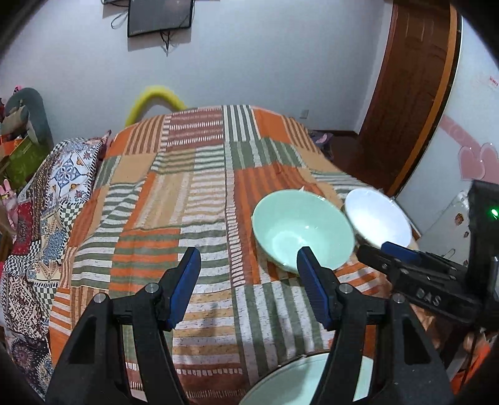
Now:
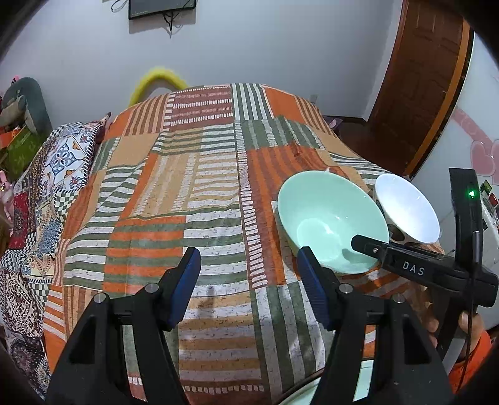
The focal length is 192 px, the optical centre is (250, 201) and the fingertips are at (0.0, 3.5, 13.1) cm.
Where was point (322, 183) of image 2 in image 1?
[295, 200]
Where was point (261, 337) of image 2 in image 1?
[239, 326]
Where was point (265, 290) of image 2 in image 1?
[243, 288]
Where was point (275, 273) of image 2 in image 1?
[251, 275]
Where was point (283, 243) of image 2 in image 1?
[259, 250]
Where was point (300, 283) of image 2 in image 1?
[273, 283]
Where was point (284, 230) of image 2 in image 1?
[258, 240]
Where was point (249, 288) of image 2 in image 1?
[231, 287]
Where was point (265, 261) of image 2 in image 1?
[244, 265]
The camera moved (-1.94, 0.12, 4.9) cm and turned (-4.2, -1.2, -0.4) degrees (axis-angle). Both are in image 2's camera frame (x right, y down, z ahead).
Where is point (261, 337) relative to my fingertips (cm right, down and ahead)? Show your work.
In image 1: (239, 326)
Lens distortion: too large to triangulate
Estimated depth: about 14.9 cm
Right of the camera: about 1.1 cm
Down from the camera: about 12.9 cm
Offset = (right, down, depth) - fingertips = (1.1, 12.9, 14.9) - (0.0, 3.5, 13.1) = (1.1, 9.4, 1.8) cm
Would closing now pinch that exact spot? no
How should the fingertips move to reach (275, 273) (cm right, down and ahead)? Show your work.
In image 1: (251, 275)
Lens distortion: small
Without the rotation = (251, 275) rotated by (4.2, 1.2, 0.4) degrees = (254, 259)
Shift in x = 254 - 275 = -21 px
Pixels from centre = 254 - 250 = 4 px
Depth = (focal length * move right - pixels from centre * move ahead) / shift = (192 * (-1.94) - 4 * 4.9) / (-21) = (-372.48 - 19.6) / (-21) = -392.08 / (-21) = 18.7 cm
Right of the camera: about 2.6 cm
Down from the camera: about 7.5 cm
Offset = (right, down, depth) - fingertips = (2.6, 7.5, 18.7) - (0.0, 3.5, 13.1) = (2.6, 4.0, 5.6) cm
Would closing now pinch that exact spot? no
